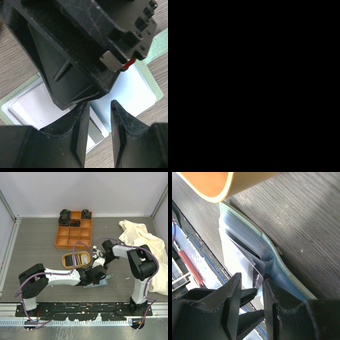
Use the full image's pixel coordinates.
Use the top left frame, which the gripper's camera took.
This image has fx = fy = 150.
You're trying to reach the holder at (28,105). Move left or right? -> Left.
